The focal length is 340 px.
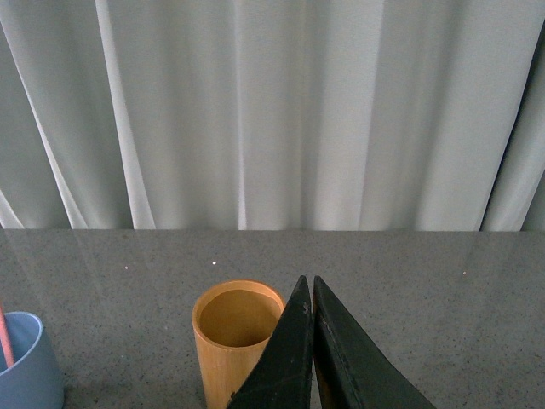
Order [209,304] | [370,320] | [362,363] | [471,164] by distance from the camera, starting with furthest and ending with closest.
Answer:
[471,164] > [370,320] > [209,304] > [362,363]

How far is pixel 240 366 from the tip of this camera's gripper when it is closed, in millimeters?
199

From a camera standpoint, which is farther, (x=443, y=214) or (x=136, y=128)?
(x=443, y=214)

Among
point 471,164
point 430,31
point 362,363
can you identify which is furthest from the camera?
point 471,164

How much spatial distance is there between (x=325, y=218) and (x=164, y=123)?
1.073ft

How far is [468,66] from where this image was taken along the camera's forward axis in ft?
1.63

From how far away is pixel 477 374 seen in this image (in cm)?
38.0

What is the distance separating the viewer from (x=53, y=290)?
0.51 metres

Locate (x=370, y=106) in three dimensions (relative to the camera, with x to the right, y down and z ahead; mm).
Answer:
(146, -154, 507)

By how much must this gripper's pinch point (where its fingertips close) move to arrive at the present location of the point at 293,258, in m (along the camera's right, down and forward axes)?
(0.027, 0.061, 0.467)

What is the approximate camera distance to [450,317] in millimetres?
453

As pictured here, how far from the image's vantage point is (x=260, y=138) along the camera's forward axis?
1.795 ft

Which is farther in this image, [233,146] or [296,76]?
[233,146]

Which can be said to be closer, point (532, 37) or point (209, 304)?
point (209, 304)

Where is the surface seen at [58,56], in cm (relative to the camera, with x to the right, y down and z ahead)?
(-31.4, -22.3, 49.2)

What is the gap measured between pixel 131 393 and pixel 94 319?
13.5 cm

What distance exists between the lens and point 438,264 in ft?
1.80

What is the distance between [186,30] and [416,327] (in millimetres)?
524

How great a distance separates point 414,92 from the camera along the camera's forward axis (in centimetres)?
52.4

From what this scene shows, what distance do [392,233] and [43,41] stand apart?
2.079 feet

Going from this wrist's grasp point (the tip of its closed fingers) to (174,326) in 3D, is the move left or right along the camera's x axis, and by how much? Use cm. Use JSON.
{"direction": "left", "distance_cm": 13.6}

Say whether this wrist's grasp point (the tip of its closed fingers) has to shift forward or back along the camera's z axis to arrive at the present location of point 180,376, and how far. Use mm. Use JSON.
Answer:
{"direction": "forward", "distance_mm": 280}

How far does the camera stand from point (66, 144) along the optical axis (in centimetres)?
54.7

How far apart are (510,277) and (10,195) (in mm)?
863

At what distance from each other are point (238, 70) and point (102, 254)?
0.38 metres

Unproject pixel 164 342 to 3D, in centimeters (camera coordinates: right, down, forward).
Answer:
(-13.5, 16.7, 42.1)

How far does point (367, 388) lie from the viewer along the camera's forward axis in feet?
0.20
